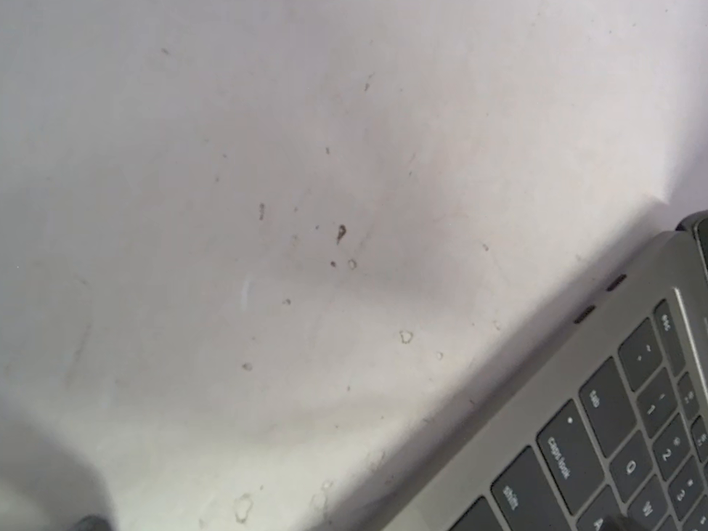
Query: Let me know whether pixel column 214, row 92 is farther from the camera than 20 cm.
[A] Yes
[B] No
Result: B
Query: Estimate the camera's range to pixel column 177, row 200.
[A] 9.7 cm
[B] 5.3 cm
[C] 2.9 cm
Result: A
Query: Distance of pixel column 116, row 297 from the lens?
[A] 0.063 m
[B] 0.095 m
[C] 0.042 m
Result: B
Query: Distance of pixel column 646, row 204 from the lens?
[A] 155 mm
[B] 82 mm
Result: A
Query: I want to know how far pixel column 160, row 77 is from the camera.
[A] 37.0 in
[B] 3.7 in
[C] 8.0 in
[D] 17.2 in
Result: B
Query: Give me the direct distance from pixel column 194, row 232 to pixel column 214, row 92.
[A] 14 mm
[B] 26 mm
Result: B
